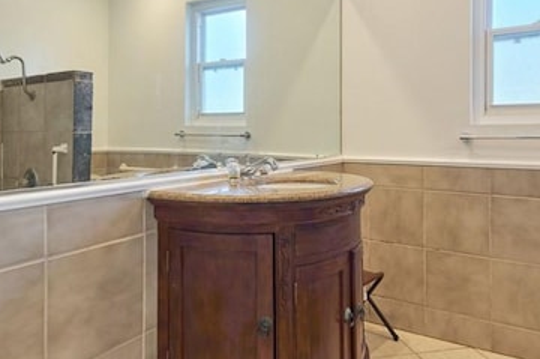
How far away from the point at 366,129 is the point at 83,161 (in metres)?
1.70

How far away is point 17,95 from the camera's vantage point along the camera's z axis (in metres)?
1.56

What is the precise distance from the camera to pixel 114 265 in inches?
51.5

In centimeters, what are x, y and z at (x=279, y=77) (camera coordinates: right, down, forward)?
(6, -62, 251)

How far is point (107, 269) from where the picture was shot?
1287 mm

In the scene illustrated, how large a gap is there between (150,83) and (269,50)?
0.80m

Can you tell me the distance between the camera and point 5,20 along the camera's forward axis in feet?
5.01

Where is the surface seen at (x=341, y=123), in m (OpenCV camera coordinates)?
(0.45, -0.36, 2.69)

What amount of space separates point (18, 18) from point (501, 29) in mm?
2290

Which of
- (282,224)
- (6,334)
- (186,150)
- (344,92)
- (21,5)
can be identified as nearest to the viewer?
(6,334)

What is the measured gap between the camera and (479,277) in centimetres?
233

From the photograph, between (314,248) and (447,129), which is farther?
(447,129)

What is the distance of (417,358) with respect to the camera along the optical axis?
228 cm

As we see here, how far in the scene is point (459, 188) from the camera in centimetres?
234

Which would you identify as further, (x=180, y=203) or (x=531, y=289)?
(x=531, y=289)

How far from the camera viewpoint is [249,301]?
4.41 ft

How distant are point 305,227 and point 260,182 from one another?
1.49 feet

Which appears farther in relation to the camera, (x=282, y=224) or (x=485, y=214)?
(x=485, y=214)

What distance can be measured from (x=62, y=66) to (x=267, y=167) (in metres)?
0.97

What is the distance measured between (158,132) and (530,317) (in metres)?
2.05

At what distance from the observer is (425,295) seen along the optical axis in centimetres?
249

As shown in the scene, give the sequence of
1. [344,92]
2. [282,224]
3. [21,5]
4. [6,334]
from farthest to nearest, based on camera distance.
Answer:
1. [344,92]
2. [21,5]
3. [282,224]
4. [6,334]

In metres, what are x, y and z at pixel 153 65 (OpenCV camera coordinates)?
(-0.56, -0.55, 1.99)
